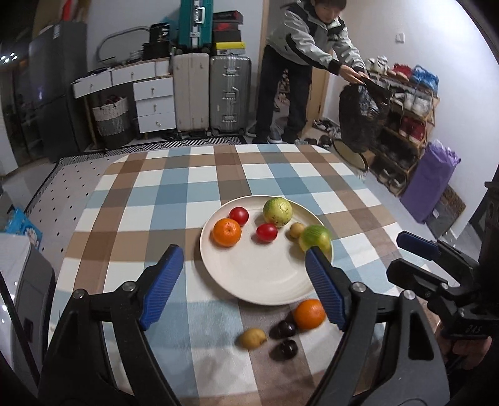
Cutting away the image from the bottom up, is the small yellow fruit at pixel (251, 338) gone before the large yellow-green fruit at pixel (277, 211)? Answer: yes
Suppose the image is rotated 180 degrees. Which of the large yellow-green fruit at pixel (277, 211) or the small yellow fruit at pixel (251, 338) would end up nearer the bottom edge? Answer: the large yellow-green fruit
